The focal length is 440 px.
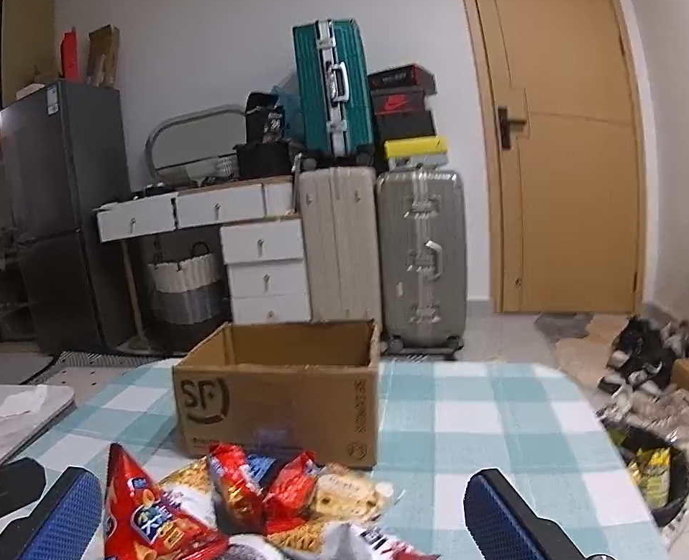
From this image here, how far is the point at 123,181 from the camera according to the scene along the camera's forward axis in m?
2.36

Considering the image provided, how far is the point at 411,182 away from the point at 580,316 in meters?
1.31

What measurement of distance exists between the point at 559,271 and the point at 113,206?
242.9cm

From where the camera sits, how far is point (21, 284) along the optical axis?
7.321ft

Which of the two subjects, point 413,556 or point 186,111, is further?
point 186,111

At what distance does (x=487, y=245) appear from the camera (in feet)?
7.65

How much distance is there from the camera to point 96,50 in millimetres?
2214

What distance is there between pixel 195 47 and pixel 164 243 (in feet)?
3.92

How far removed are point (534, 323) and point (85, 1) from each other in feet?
11.30

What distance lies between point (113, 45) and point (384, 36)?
1624 mm

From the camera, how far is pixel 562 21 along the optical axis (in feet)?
6.54

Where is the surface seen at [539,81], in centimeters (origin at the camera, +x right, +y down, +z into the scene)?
(109.4, -111.8, 209.5)

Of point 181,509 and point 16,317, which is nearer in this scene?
point 181,509

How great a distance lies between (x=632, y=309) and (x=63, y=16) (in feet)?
13.60

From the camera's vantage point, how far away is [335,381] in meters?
0.39

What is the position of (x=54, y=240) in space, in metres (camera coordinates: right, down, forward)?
(-1.586, -0.282, 2.066)

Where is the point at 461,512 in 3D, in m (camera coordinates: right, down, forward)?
(0.109, 0.197, 0.339)

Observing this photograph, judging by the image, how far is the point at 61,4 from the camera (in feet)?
7.17

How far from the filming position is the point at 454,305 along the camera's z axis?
1.91 m

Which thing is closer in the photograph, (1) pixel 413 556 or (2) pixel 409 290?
(1) pixel 413 556

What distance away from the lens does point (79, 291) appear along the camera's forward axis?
2.11m
